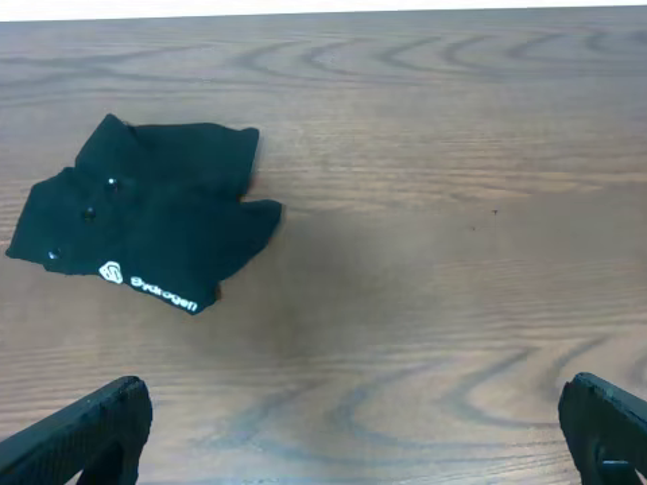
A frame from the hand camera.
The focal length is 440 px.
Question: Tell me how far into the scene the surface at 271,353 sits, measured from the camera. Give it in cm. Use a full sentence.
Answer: The depth of the surface at 271,353 is 43.2 cm.

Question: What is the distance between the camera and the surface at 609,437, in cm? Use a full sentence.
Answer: From the viewpoint of this photo, the surface at 609,437 is 7.5 cm away.

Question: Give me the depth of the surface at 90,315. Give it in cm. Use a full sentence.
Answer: Measured from the camera, the surface at 90,315 is 44.7 cm away.

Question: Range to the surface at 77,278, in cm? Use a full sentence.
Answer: From the lens, the surface at 77,278 is about 46.3 cm away.

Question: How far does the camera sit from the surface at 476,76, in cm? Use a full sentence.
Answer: The distance from the camera to the surface at 476,76 is 60.4 cm.

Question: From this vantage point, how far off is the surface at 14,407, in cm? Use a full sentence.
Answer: The surface at 14,407 is at a depth of 40.9 cm.

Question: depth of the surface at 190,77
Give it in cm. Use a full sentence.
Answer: From the look of it, the surface at 190,77 is 58.9 cm from the camera.

